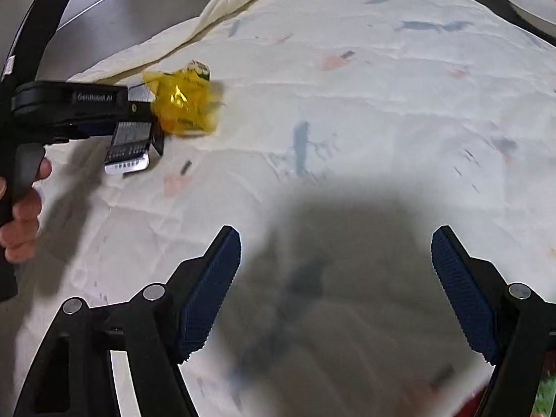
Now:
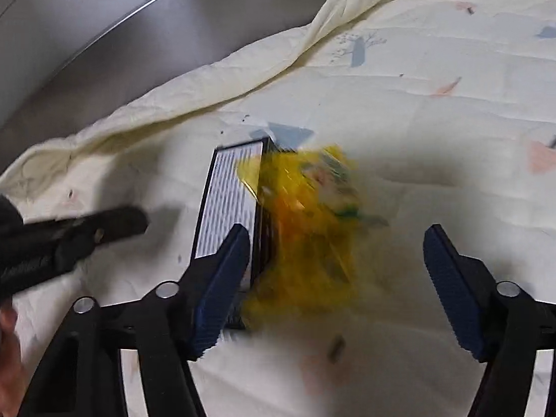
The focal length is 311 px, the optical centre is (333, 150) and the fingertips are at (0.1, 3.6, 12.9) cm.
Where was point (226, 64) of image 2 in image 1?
[148, 42]
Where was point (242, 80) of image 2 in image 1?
[157, 50]
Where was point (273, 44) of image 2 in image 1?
[180, 28]
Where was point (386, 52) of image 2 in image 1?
[252, 26]
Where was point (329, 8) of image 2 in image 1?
[215, 2]
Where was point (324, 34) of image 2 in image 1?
[213, 20]
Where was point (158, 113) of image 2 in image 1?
[101, 74]
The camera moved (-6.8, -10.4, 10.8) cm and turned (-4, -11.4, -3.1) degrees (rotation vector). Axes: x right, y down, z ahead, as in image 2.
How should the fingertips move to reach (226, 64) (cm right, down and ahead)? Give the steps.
Same point in image 1: (148, 42)
Lens distortion: too large to triangulate
Depth ≈ 28.0 cm
Right of the camera ≈ -10.4 cm
Down from the camera ≈ -8.3 cm
Offset = (right, down, depth) - fingertips = (-10.4, -8.3, 28.0) - (0.1, 3.6, 12.9) = (-10.5, -11.9, 15.1) cm
Would closing now pinch that exact spot? no
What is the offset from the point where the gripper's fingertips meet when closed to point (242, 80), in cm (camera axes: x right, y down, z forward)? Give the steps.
Same point in image 1: (157, 50)
Lens distortion: too large to triangulate
Depth ≈ 26.5 cm
Right of the camera ≈ -8.1 cm
Down from the camera ≈ -6.3 cm
Offset = (right, down, depth) - fingertips = (-8.1, -6.3, 26.5) - (0.1, 3.6, 12.9) = (-8.2, -9.9, 13.6) cm
Would closing now pinch that exact spot? no
